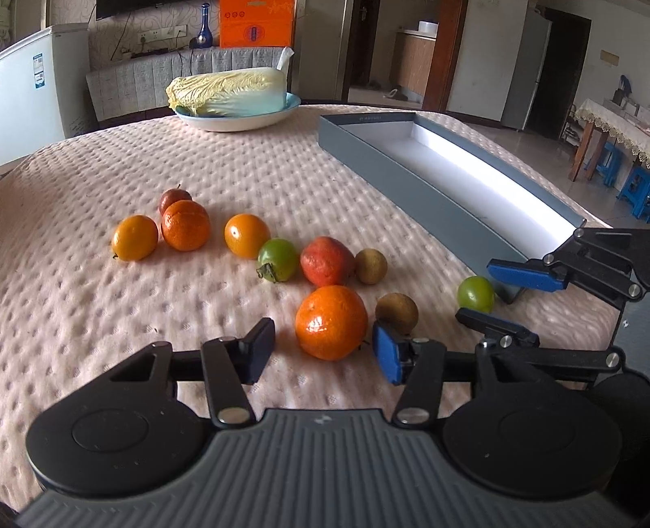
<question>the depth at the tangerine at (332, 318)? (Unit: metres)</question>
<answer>0.143</answer>
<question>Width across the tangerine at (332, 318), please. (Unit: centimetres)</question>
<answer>3.9</answer>
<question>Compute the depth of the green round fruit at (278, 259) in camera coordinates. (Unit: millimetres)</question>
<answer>188</answer>
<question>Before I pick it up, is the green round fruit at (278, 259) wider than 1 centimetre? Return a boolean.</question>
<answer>true</answer>
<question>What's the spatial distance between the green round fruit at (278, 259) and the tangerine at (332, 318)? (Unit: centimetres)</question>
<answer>6.2</answer>
